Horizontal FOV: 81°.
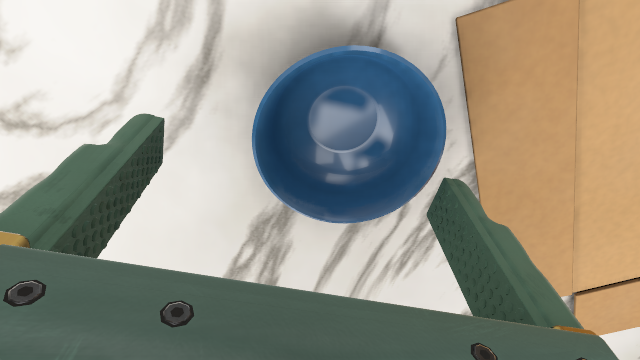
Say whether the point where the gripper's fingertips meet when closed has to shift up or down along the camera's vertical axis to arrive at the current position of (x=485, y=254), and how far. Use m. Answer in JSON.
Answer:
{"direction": "down", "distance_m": 0.027}

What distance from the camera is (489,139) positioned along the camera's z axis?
0.193 m

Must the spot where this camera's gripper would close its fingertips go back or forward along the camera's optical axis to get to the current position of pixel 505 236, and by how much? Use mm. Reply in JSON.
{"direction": "back", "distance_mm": 28}

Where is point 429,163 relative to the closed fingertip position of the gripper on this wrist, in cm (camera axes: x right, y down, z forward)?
(5.3, -0.3, 1.1)

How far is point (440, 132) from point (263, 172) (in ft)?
0.247

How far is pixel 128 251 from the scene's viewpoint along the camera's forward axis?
8.95 inches

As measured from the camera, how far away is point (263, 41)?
16.9 centimetres

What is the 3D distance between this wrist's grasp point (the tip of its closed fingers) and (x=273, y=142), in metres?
0.028

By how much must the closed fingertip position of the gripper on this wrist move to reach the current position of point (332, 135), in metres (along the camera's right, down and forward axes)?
(0.011, -0.018, 0.033)

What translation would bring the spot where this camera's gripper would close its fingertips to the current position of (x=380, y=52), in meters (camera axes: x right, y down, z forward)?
(0.027, -0.042, -0.016)

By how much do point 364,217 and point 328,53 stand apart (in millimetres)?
76

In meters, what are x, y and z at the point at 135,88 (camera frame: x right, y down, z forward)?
(-0.086, -0.043, 0.177)

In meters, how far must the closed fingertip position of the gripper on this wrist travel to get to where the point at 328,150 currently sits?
0.040

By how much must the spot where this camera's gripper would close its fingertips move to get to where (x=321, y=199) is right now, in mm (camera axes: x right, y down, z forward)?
(6, 13, 29)

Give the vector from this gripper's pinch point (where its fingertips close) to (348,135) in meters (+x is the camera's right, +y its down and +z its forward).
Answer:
(0.019, -0.018, 0.033)

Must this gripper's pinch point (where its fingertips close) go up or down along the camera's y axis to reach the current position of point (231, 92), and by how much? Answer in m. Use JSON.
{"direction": "up", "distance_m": 0.038}

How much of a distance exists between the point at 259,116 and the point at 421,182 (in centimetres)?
7.5

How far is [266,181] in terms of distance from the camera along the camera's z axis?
0.534ft

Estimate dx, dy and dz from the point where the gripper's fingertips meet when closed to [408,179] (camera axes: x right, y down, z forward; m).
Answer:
(0.046, 0.004, 0.021)

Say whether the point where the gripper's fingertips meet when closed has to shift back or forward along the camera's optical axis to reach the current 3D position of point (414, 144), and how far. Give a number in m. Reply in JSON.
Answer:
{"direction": "forward", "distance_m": 0.022}
